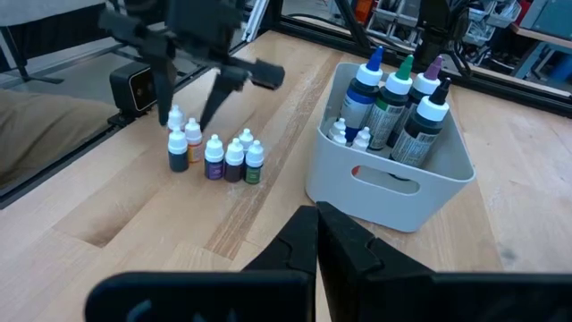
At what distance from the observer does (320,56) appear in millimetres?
595

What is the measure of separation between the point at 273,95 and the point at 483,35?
1.999m

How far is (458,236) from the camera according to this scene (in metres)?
0.295

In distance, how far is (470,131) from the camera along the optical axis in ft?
1.540

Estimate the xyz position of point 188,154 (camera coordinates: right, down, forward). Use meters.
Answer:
(-0.100, -0.008, 0.293)

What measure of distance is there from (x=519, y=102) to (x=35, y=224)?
2.617ft

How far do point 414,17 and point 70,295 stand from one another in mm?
2237

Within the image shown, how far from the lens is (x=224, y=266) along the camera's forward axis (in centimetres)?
22.7

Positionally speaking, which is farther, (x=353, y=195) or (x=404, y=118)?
(x=404, y=118)

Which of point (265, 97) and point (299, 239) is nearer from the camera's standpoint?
point (299, 239)

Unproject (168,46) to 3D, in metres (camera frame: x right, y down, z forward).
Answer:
(-0.117, -0.114, 0.283)

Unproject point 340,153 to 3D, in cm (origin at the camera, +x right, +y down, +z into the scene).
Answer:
(4.4, -0.8, 24.2)

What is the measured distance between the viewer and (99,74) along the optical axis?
1.865 metres

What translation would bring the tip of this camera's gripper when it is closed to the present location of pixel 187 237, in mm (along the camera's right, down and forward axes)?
(-94, 44, 131)

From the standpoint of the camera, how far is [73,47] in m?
2.012

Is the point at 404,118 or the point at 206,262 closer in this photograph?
the point at 206,262

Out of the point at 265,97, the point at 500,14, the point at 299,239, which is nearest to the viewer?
the point at 299,239

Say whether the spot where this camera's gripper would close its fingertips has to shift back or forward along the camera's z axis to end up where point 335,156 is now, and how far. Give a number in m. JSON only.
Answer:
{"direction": "forward", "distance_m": 0.137}

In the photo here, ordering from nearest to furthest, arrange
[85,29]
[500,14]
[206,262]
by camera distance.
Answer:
1. [206,262]
2. [500,14]
3. [85,29]

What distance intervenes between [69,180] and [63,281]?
0.101 m

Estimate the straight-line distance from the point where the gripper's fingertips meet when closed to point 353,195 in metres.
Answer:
0.169

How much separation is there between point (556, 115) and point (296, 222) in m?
0.743

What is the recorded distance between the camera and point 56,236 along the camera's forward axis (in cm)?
22.1

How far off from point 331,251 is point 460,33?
652mm

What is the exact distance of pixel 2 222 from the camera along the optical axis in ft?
0.728

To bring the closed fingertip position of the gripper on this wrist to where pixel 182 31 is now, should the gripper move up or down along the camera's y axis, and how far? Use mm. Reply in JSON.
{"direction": "up", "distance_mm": 128}

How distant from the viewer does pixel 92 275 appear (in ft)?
0.671
